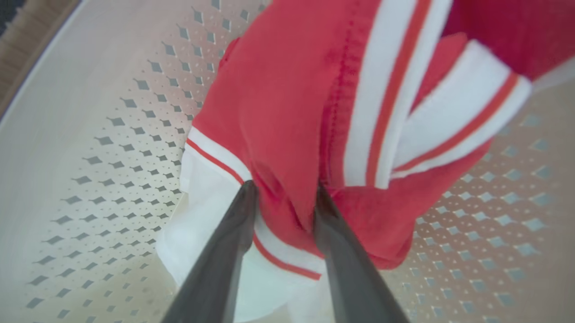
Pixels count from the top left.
**Which is farther out, the spot at pixel (446,271) or the spot at pixel (512,144)?**
The spot at pixel (446,271), I'd say.

**How far off is the basket wall @ (112,134) from whoever took this picture? (in centimeters)**
Maybe 12.3 centimeters.

**How far does the spot at pixel (139,115) lie from the point of view of this shot? (in centimeters)**
Its depth is about 13.1 centimeters.

**Let me know the depth of the spot at pixel (450,214). (in centimeters)**
The camera is 13.6 centimeters from the spot at pixel (450,214).

**What's the distance to the spot at pixel (101,41) from the camera position? (in centimeters)**
The depth is 9.3 centimeters.

**How far into the scene is the spot at pixel (51,106), counting from the camera? (in centimeters)**
9.0 centimeters or so.

**What depth does the camera see the spot at pixel (145,44) at? (in centimeters)**
I'd estimate 11.0 centimeters.

